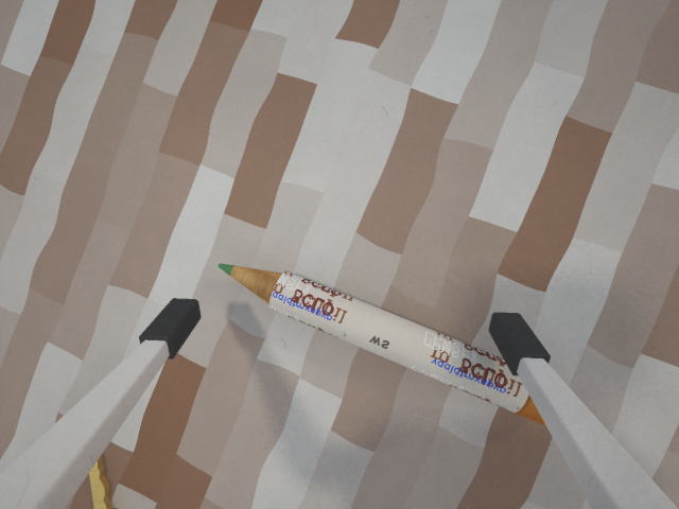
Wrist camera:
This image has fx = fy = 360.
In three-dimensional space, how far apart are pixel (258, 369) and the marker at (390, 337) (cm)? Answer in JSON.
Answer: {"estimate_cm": 5.8}
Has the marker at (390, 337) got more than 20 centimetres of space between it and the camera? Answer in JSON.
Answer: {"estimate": false}
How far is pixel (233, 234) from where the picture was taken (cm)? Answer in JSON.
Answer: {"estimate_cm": 14.8}
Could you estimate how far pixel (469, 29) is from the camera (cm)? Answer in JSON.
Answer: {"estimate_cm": 13.7}
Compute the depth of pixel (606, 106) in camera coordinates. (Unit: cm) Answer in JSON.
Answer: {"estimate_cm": 13.0}
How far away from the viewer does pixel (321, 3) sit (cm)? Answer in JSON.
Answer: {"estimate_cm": 14.6}
